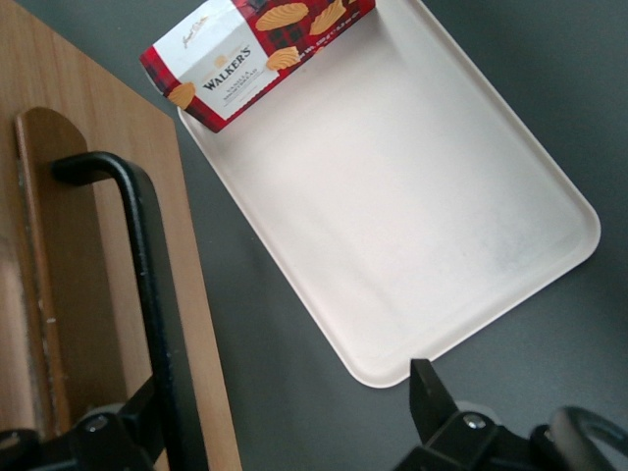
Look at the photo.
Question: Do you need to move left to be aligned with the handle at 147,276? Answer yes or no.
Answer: Yes

